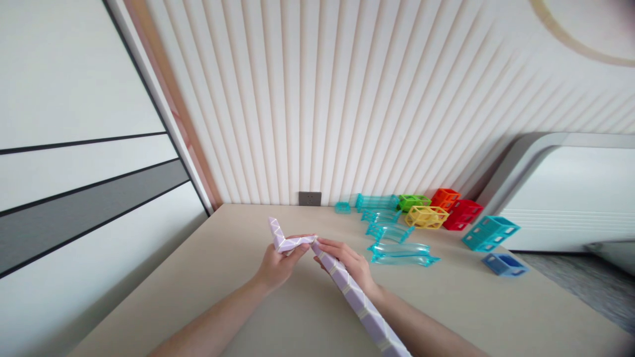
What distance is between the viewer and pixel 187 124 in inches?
17.84

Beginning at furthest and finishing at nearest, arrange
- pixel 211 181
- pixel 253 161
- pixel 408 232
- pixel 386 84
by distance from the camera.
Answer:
pixel 211 181, pixel 253 161, pixel 408 232, pixel 386 84

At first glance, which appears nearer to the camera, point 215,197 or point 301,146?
point 301,146

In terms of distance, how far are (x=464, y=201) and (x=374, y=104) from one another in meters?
0.498

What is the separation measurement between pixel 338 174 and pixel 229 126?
15.64 inches

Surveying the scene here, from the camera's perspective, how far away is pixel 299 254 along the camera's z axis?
28.6 centimetres

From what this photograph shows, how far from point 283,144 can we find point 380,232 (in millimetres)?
451

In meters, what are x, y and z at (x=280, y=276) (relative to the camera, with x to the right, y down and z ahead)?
(-0.058, 0.243, 0.274)

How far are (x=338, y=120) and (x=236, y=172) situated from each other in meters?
0.416

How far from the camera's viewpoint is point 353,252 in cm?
28.5

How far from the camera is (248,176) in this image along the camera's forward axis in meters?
0.562

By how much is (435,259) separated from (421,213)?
0.532ft

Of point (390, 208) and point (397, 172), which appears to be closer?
point (397, 172)

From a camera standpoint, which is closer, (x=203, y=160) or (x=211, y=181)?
(x=203, y=160)

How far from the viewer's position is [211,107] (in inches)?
16.52

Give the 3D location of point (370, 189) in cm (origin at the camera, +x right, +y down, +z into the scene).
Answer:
(22.1, 8.2, 58.9)

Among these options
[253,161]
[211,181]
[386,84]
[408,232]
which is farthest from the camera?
[211,181]

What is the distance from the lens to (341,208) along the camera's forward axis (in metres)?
0.589

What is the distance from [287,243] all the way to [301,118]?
0.407 meters

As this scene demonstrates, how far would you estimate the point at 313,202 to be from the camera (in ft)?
2.033

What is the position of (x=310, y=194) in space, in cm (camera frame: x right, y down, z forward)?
(-1.0, 10.8, 59.9)

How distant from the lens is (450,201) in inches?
21.99

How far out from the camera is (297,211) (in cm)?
59.4
